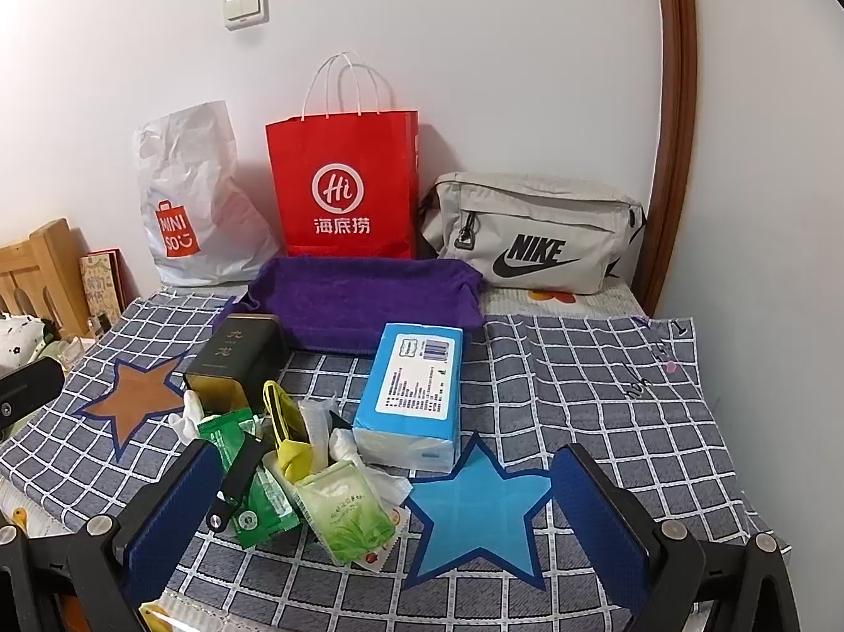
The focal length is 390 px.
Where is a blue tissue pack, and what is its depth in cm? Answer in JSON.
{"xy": [409, 411], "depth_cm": 34.0}
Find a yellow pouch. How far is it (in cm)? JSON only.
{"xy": [293, 445], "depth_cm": 29.6}
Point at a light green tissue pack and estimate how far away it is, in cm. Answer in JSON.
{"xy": [342, 510], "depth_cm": 27.3}
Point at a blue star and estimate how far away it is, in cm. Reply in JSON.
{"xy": [478, 510], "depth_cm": 30.9}
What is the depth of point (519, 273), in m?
0.595
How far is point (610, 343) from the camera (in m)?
0.491
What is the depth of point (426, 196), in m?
0.655
